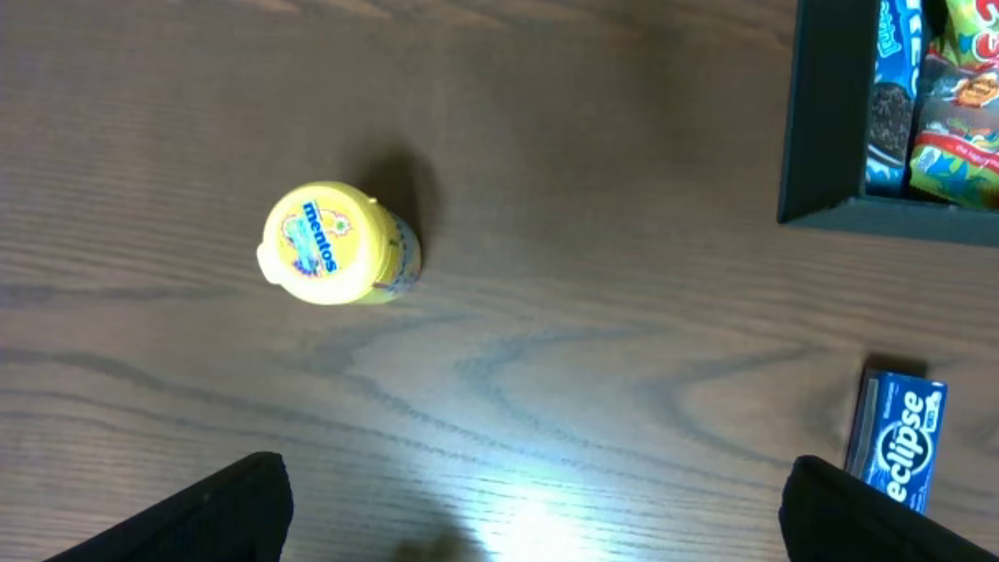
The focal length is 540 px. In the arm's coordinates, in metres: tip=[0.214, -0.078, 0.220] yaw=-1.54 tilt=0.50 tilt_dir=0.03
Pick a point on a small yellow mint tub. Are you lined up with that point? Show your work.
Small yellow mint tub: pixel (338, 252)
Where the gripper would land: (529, 366)
Offset right in the image ≈ -0.085 m
Offset up in the image ≈ 0.058 m
Image right, in the arm's axes = (cos(yaw), sin(yaw)) = (cos(-1.54), sin(-1.54)) = (0.031, -1.000)
Image up, in the arm's axes = (-sin(yaw), cos(yaw)) = (1.000, 0.031)
Move = offset right × image right + offset up × image up = -0.085 × (0.031, -1.000) + 0.058 × (1.000, 0.031) = (0.055, 0.087) m
Target = tip + move = (0.214, -0.078) + (0.055, 0.087) = (0.269, 0.009) m
Length of the move = √(0.055² + 0.087²) = 0.103 m
Lined up (within 0.02 m)? 0.103 ≥ 0.02, so no
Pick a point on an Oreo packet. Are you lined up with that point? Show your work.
Oreo packet: pixel (899, 45)
Where the gripper would land: (529, 366)
Offset right in the image ≈ 0.193 m
Offset up in the image ≈ 0.174 m
Image right, in the arm's axes = (cos(yaw), sin(yaw)) = (cos(-1.54), sin(-1.54)) = (0.031, -1.000)
Image up, in the arm's axes = (-sin(yaw), cos(yaw)) = (1.000, 0.031)
Move = offset right × image right + offset up × image up = 0.193 × (0.031, -1.000) + 0.174 × (1.000, 0.031) = (0.180, -0.188) m
Target = tip + move = (0.214, -0.078) + (0.180, -0.188) = (0.394, -0.266) m
Length of the move = √(0.180² + (-0.188)²) = 0.260 m
Lined up (within 0.02 m)? 0.260 ≥ 0.02, so no
